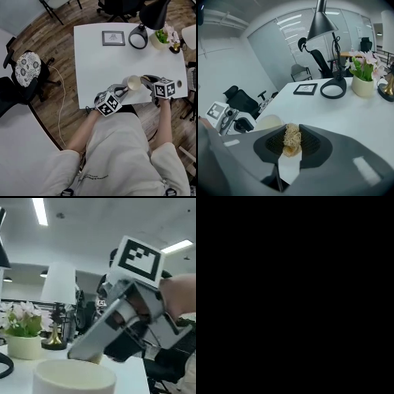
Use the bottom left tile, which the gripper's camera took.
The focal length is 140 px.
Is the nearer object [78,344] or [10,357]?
[78,344]

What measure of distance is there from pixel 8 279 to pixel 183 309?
188.82 inches

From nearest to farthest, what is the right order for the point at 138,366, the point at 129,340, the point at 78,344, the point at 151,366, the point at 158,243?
the point at 78,344 → the point at 129,340 → the point at 138,366 → the point at 151,366 → the point at 158,243

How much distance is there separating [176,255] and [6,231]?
4756mm

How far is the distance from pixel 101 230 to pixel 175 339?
395.1 centimetres

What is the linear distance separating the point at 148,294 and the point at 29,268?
4.470 meters

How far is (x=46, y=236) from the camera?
3.906 metres

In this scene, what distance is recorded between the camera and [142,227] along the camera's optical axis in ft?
11.244

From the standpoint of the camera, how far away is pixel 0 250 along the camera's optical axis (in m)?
0.325

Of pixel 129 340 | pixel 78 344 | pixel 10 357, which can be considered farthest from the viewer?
pixel 10 357

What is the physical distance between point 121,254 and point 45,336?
56.0 cm

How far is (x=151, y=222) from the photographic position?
3222mm

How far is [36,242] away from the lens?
392.0cm

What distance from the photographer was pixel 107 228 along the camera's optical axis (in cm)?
365.2

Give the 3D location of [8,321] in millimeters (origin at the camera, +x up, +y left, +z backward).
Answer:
(-68, 301, -422)

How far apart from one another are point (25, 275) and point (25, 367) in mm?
4289

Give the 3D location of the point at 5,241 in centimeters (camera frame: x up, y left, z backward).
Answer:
(171.2, 255.0, -373.3)

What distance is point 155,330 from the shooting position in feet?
0.613

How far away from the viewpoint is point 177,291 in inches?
7.86

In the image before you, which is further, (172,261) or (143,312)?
(172,261)

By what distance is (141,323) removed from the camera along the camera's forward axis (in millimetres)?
205

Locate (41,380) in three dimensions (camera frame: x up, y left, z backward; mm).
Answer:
(-66, 46, -95)

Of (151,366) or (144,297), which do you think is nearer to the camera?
(144,297)
